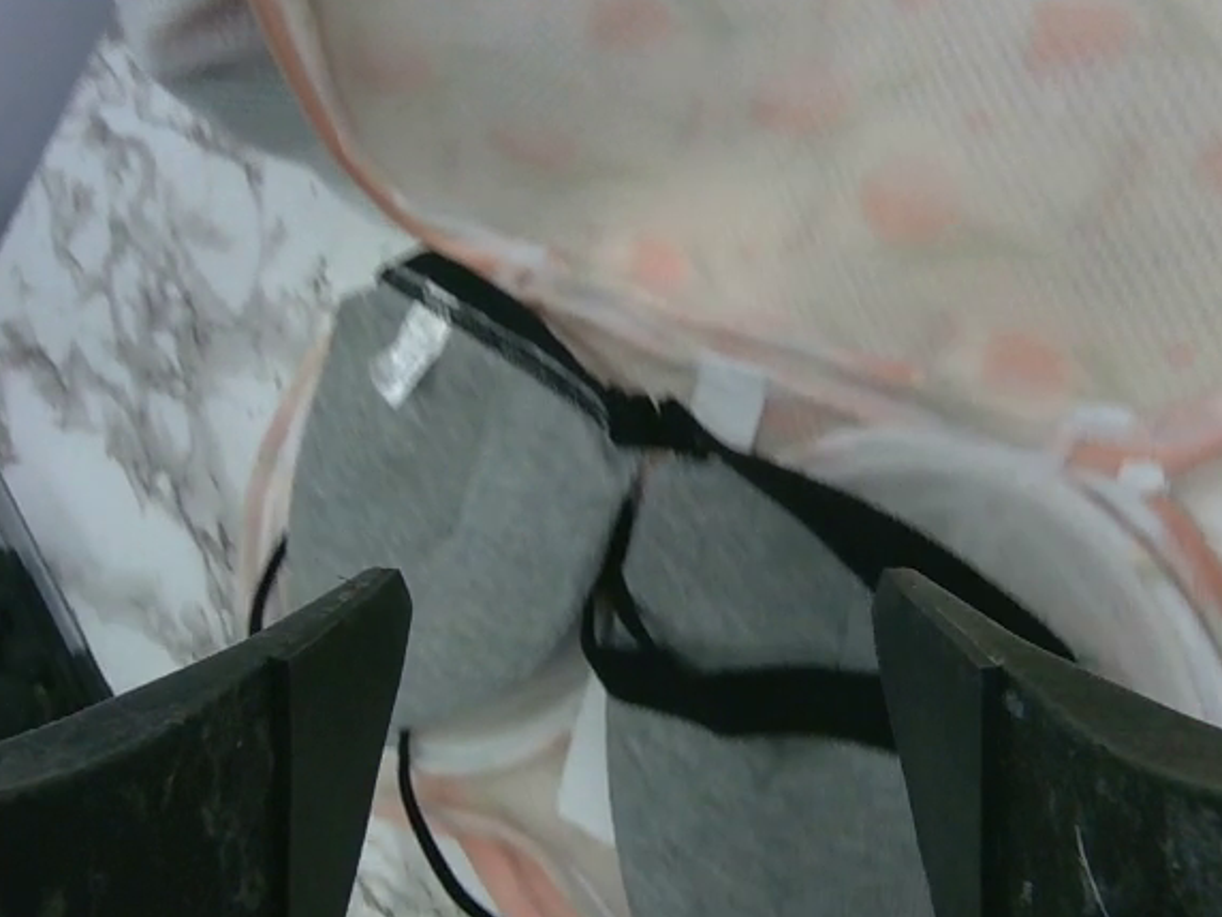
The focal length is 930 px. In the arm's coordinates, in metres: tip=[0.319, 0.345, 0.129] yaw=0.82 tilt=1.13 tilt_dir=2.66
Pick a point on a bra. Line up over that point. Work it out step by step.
Bra: at (471, 486)
Where the gripper would land: (826, 600)
Gap right in the picture: about -0.107 m
Gap up in the picture: about 0.037 m
Picture right, in the arm's axes = (cos(yaw), sin(yaw)) = (cos(0.82), sin(0.82)) = (0.682, 0.731)
Picture up, in the arm's axes = (-sin(yaw), cos(yaw)) = (-0.731, 0.682)
Move = gap right * picture right + gap up * picture up = -0.107 * (0.682, 0.731) + 0.037 * (-0.731, 0.682) = (-0.100, -0.053) m
New position = tip + move = (0.319, 0.345) + (-0.100, -0.053) = (0.219, 0.292) m
Distance to move = sqrt((-0.100)^2 + (-0.053)^2) = 0.113 m
Lined up before moving (within 0.02 m)? 0.113 >= 0.02, so no
